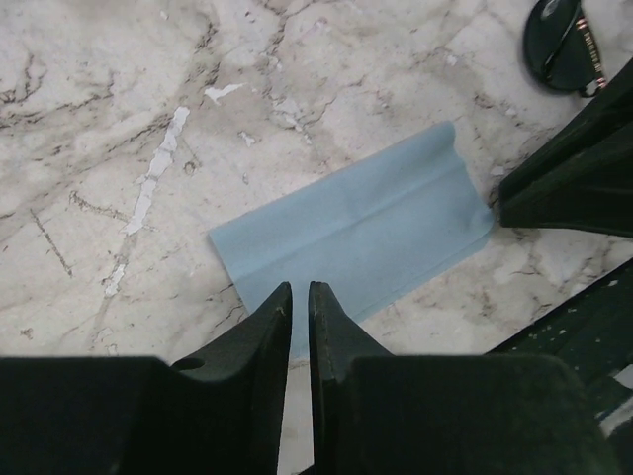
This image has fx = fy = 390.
Could you work out the distance between pixel [415, 65] and pixel [24, 346] in centimetres?
Answer:
22.7
Could you estimate how far pixel [415, 65] is from the camera in centimetres?
Answer:
21.1
Of pixel [530, 289] and pixel [269, 382], which lies nearer to the camera?
Answer:
pixel [269, 382]
In terms of depth, which comes first from the camera: pixel [394, 35] or pixel [24, 346]?
Answer:
pixel [24, 346]
Say the depth of pixel [76, 330]. Measure in centimetres.
Answer:
15.8
Can you tell how far pixel [217, 45] is from the camera in centimetres?
Answer:
18.6
